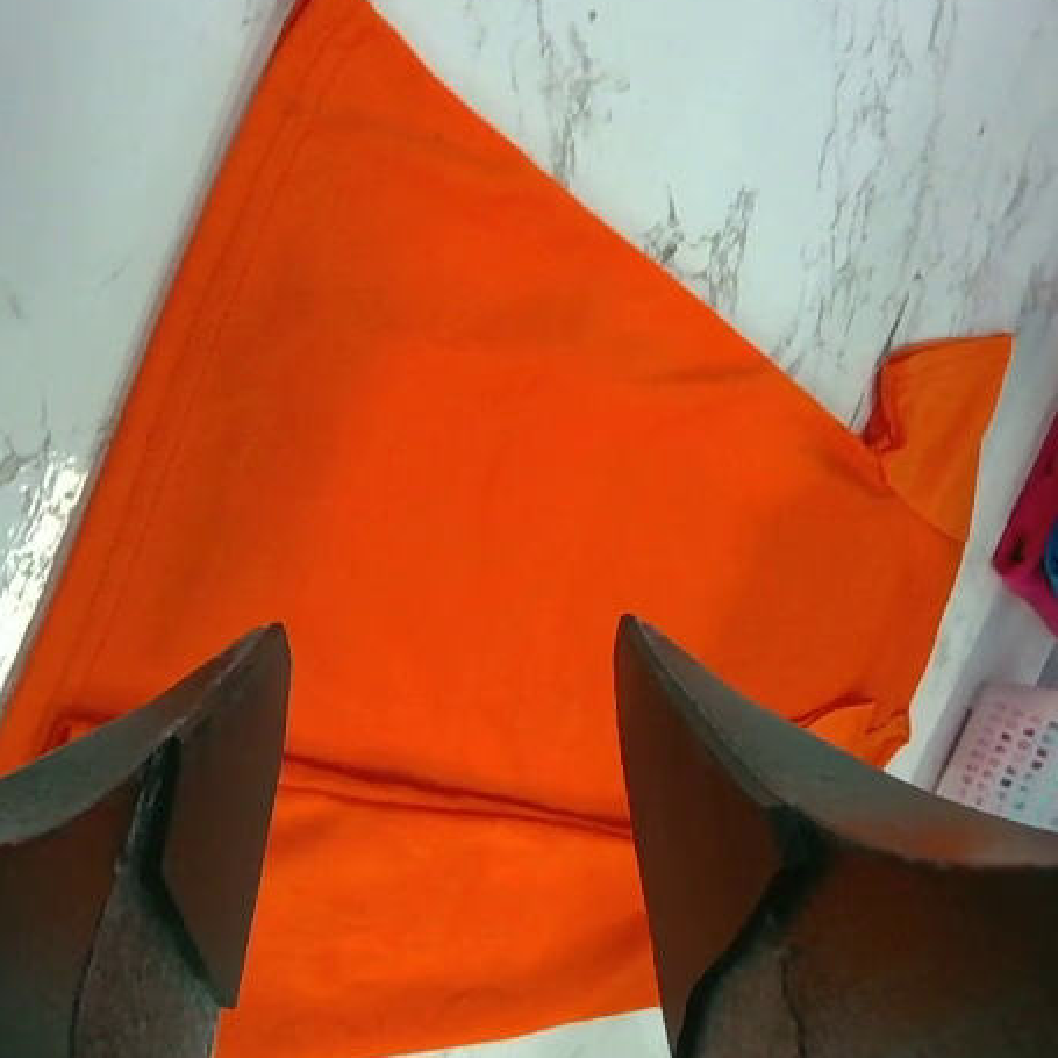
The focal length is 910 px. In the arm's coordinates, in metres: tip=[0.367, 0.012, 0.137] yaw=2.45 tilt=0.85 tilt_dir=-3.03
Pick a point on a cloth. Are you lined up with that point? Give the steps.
Cloth: pixel (435, 431)
Where the gripper would land, going straight down: (166, 488)
Offset right in the picture ≈ 0.090 m
Offset up in the picture ≈ 0.003 m
Picture right, in the arm's axes = (cos(yaw), sin(yaw)) = (cos(2.45), sin(2.45)) = (-0.770, 0.638)
Picture up, in the arm's axes = (-sin(yaw), cos(yaw)) = (-0.638, -0.770)
Move = offset right × picture right + offset up × picture up = 0.090 × (-0.770, 0.638) + 0.003 × (-0.638, -0.770) = (-0.071, 0.055) m
New position = tip + move = (0.367, 0.012) + (-0.071, 0.055) = (0.296, 0.067) m
Distance to move = √((-0.071)² + 0.055²) = 0.090 m
Lined up (within 0.02 m)? 0.090 ≥ 0.02, so no
